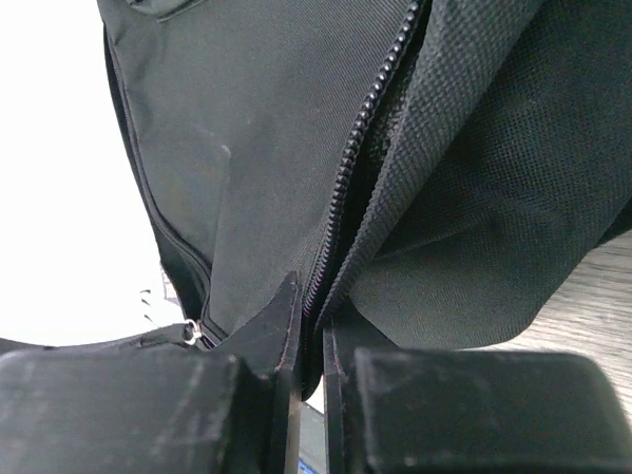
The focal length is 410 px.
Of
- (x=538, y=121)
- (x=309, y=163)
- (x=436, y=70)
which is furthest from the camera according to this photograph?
(x=309, y=163)

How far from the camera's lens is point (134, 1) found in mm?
271

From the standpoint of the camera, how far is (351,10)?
0.554 feet

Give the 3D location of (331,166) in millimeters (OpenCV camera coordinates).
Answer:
(7, -33, 193)

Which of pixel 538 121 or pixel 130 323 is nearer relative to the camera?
pixel 538 121

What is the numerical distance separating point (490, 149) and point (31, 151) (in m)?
0.722

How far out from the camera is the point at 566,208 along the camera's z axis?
0.392 feet

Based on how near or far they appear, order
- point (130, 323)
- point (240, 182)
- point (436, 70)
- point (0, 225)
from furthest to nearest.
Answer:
point (130, 323)
point (0, 225)
point (240, 182)
point (436, 70)

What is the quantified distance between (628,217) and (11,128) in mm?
763

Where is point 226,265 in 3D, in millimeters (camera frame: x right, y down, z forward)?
(-61, 20, 284)

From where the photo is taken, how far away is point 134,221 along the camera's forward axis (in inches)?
28.69

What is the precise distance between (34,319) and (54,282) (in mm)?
64

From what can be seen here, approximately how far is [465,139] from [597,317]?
7.9cm

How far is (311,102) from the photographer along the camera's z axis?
19.9 centimetres

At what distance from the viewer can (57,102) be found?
0.652 metres

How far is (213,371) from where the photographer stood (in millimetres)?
38

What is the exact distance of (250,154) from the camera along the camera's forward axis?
9.69 inches

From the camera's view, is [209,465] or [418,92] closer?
[209,465]

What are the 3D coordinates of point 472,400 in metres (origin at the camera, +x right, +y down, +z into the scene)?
(0.012, 0.013, 0.032)

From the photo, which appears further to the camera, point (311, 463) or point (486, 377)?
point (311, 463)

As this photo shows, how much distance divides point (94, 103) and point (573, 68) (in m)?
0.740

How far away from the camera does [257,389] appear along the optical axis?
47 millimetres
